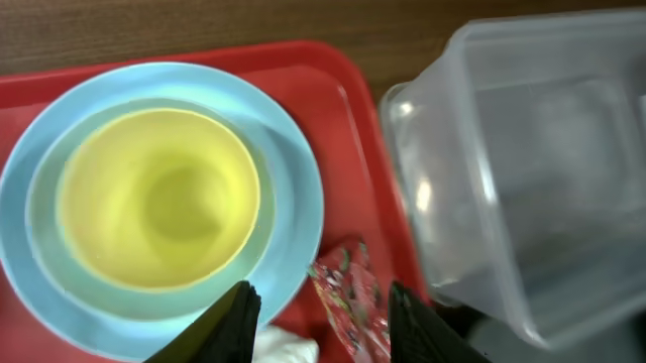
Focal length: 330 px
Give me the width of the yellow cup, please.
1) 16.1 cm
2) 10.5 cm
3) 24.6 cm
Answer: 2
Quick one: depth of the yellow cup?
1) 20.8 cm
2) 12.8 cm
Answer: 1
